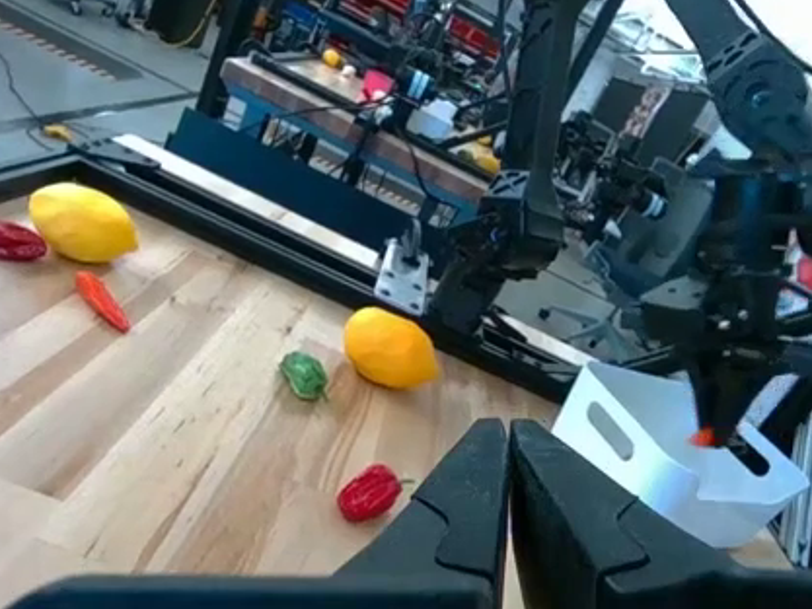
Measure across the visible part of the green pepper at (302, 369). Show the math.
Actual size: about 3.6 cm
Endpoints: (294, 353), (316, 398)
Size in the image = sqrt((316 - 294)^2 + (398 - 353)^2) = 50 px
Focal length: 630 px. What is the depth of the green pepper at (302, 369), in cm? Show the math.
Distance = focal length * actual size / size in the image = 630 * 3.6 / 50 = 45.4 cm
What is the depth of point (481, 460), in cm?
8.5
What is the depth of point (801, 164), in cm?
42.5
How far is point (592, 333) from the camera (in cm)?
337.3
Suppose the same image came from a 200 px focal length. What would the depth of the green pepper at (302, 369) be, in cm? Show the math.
Distance = focal length * actual size / size in the image = 200 * 3.6 / 50 = 14.4 cm
